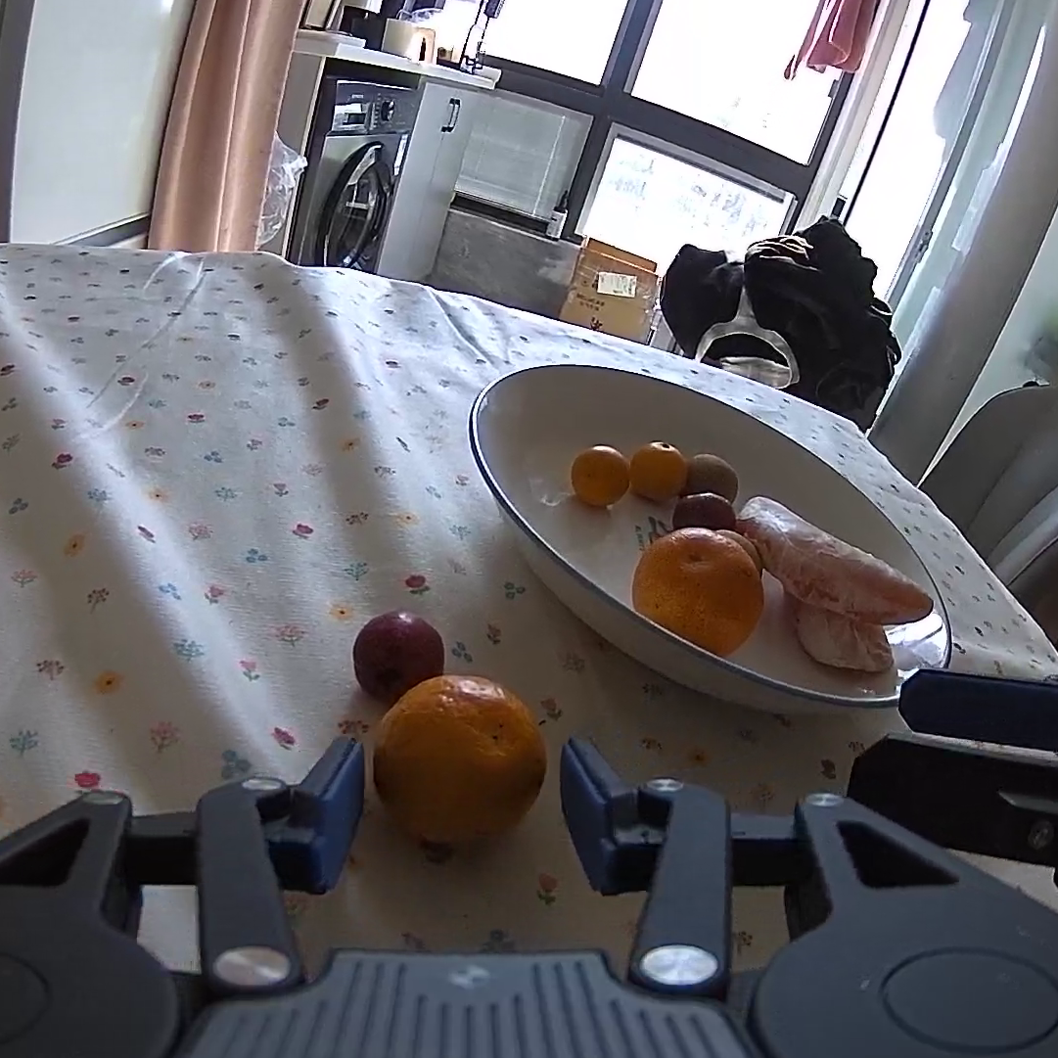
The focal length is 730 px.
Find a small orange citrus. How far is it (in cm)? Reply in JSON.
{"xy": [460, 751], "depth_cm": 14.6}
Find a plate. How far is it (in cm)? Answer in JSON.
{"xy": [541, 415], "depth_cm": 29.6}
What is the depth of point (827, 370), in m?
1.08
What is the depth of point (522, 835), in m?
0.17
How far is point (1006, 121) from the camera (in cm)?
93.1
